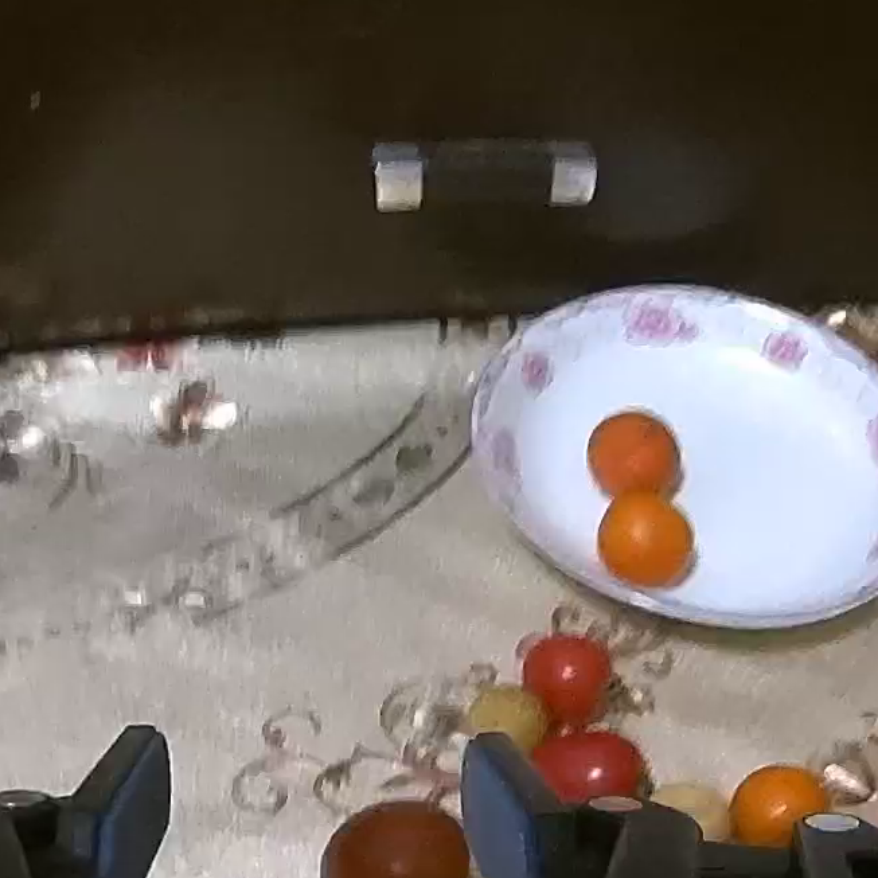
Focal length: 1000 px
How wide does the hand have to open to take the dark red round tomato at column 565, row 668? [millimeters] My estimate is 27 mm.
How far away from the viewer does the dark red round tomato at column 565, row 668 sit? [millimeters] 297 mm or so.
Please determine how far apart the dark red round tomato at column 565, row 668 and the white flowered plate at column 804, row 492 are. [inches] I get 5 in.
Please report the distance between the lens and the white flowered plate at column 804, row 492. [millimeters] 355 mm from the camera.
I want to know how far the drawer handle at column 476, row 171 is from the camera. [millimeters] It's roughly 376 mm from the lens.
